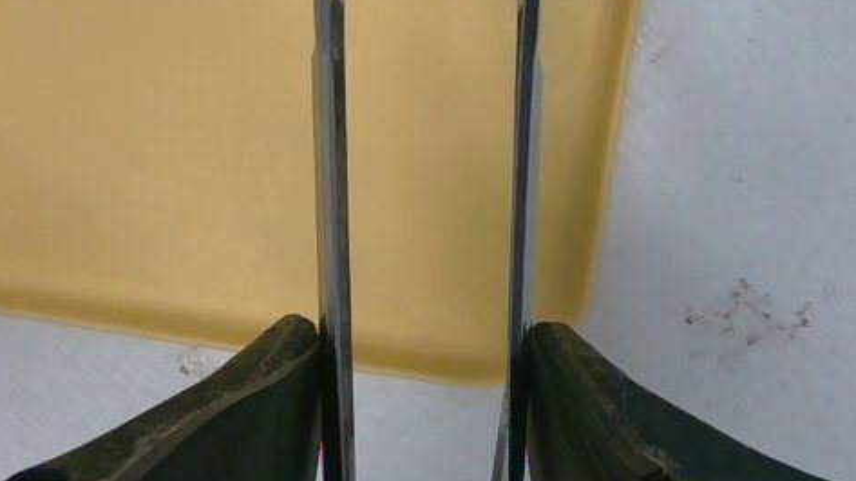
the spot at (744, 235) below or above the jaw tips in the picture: above
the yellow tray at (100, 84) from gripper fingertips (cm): 15.2
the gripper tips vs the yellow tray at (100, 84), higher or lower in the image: lower
